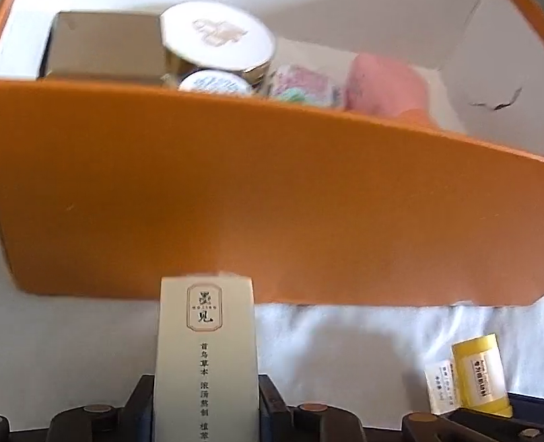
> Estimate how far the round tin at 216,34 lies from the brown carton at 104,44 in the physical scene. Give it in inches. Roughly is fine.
3
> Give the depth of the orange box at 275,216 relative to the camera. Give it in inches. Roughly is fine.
7
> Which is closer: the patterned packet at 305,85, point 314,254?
point 314,254
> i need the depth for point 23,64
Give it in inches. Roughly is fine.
7
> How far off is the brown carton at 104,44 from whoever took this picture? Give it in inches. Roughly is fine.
9
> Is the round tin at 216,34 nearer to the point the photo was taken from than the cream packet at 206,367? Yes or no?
No
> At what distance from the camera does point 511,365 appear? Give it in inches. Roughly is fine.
10
